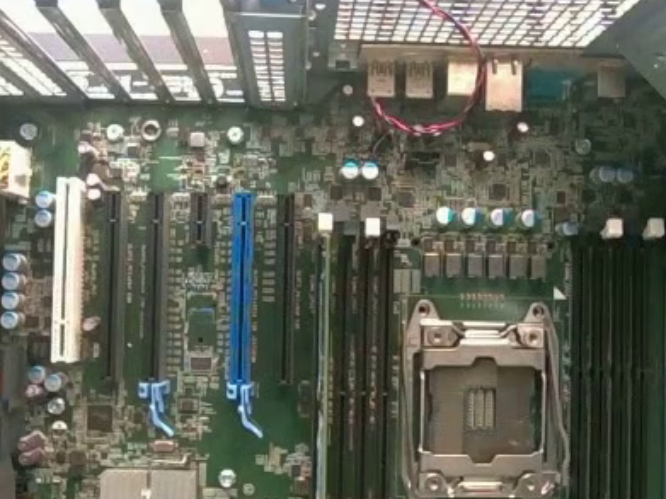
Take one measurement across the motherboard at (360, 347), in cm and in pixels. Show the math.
Physical size ≈ 30.7 cm
Edge pixels: (30, 355), (662, 341)
Size in the image = √((662 - 30)² + (355 - 341)²) = 632 px
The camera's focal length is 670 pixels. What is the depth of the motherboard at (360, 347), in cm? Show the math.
Depth = focal length · physical size / size in the image = 670 · 30.7 / 632 = 32.5 cm
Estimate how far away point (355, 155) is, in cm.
32.9
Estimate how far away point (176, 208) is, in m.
0.326
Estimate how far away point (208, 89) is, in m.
0.304
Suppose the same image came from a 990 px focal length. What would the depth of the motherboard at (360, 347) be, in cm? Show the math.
Depth = focal length · physical size / size in the image = 990 · 30.7 / 632 = 48.1 cm
